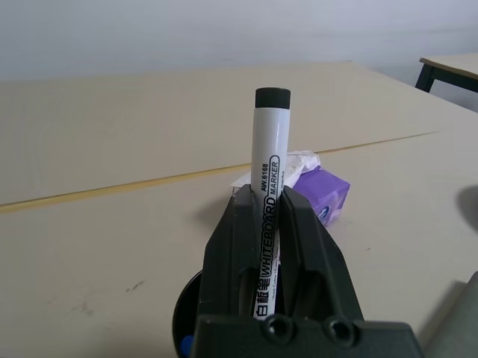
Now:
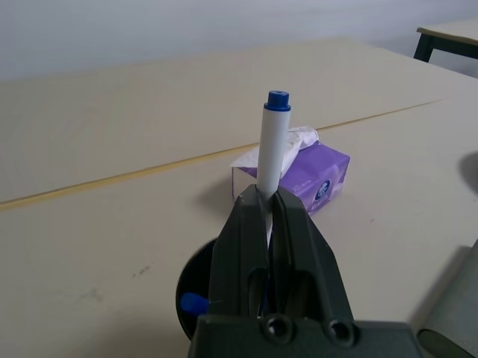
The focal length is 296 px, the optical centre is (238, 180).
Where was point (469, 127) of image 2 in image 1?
[467, 160]
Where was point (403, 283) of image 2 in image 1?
[398, 316]
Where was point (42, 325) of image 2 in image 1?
[29, 338]
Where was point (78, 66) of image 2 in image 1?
[86, 73]
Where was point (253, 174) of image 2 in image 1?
hidden
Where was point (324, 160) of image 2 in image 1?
[324, 186]
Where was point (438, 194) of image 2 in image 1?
[436, 226]
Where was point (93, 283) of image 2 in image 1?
[85, 296]
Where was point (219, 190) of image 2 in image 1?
[218, 208]
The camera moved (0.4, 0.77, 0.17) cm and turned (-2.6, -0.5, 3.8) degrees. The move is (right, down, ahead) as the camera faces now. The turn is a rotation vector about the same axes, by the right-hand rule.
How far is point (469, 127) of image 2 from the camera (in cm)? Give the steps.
Match in image 1: (467, 160)
Lens distortion: small
With the camera's turn undone = (467, 160) rotated by (2.6, 0.5, -3.8) degrees = (470, 131)
Parallax in y = 131 − 127 = 4 px, too small to triangulate
Depth ≈ 54.5 cm
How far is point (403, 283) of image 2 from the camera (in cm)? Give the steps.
Match in image 1: (398, 316)
Lens distortion: small
With the camera's turn undone = (398, 316) rotated by (2.6, 0.5, -3.8) degrees = (406, 290)
Parallax in y = 290 − 283 = 7 px, too small to triangulate
Depth ≈ 27.9 cm
